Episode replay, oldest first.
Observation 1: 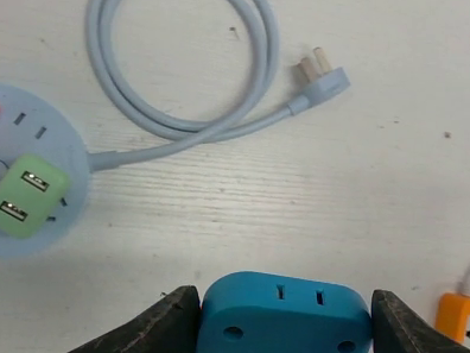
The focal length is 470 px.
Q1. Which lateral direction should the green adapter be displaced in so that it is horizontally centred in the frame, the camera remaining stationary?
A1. Right

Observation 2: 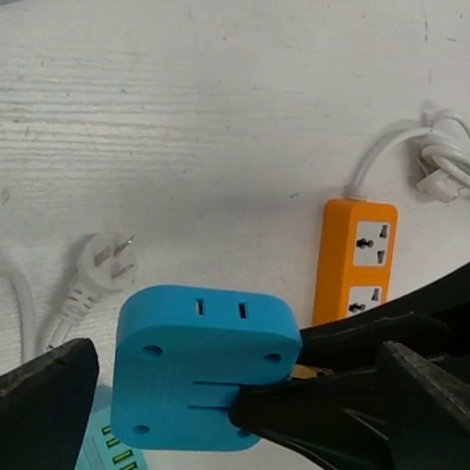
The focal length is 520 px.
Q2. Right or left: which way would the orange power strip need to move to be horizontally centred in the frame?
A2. Left

